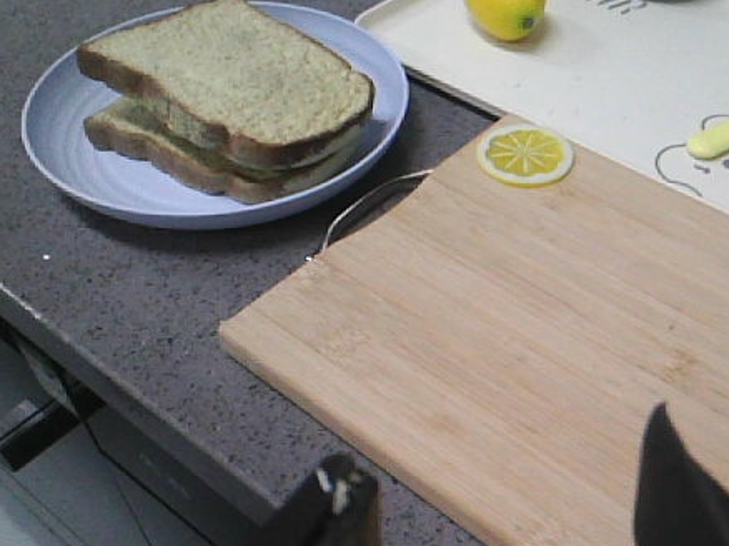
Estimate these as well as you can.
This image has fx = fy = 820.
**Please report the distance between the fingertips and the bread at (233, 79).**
around 40.5 centimeters

